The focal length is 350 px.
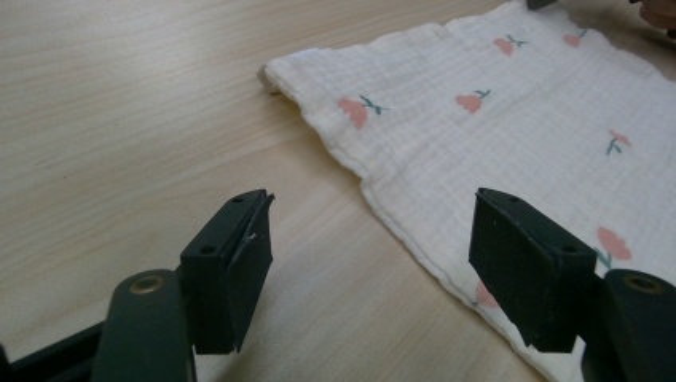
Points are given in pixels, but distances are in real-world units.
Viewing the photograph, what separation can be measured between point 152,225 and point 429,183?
0.384 ft

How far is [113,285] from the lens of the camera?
0.367 feet

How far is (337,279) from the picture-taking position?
128 millimetres

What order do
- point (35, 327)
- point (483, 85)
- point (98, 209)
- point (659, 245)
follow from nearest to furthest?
point (35, 327)
point (98, 209)
point (659, 245)
point (483, 85)

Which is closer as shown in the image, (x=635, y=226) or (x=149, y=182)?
(x=149, y=182)

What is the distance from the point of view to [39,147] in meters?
0.133

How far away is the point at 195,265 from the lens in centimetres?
6.7

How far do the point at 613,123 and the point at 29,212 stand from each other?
30.4 cm

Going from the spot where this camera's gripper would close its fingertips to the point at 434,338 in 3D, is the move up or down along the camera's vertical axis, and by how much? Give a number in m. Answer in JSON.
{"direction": "down", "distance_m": 0.045}

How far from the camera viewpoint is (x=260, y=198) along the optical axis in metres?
0.095

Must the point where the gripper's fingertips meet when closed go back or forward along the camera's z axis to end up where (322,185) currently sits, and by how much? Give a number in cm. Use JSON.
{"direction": "forward", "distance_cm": 3.6}

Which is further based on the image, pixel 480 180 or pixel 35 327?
pixel 480 180

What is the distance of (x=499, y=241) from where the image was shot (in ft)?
0.279

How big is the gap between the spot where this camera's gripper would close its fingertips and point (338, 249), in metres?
0.027

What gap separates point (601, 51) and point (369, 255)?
0.277 metres

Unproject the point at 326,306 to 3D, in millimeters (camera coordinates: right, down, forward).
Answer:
(-4, 40, 122)

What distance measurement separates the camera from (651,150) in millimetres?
211

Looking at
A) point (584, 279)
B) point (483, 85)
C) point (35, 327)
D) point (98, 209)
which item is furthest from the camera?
point (483, 85)

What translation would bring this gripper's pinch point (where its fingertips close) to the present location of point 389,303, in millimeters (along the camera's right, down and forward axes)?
(9, 34, 13)

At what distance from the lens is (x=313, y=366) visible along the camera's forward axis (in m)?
0.111

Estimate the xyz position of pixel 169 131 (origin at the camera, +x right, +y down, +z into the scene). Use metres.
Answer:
(-0.073, -0.026, 0.148)

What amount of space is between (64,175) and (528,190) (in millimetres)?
202

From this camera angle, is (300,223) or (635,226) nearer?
(300,223)

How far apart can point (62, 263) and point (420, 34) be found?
0.228 metres

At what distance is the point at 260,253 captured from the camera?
90 mm

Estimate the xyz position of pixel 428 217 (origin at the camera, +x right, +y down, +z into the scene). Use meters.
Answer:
(0.039, 0.011, 0.150)

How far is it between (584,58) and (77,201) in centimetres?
33.1
